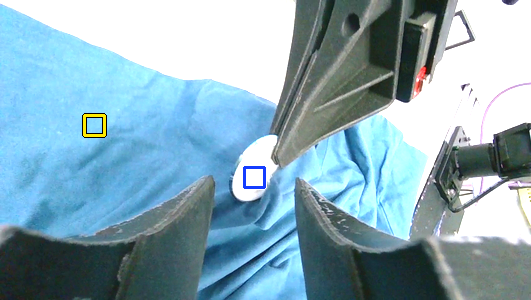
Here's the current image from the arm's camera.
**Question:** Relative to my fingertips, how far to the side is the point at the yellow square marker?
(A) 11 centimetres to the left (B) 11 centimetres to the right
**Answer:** (A) 11 centimetres to the left

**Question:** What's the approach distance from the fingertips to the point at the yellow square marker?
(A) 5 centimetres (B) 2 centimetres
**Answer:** (A) 5 centimetres

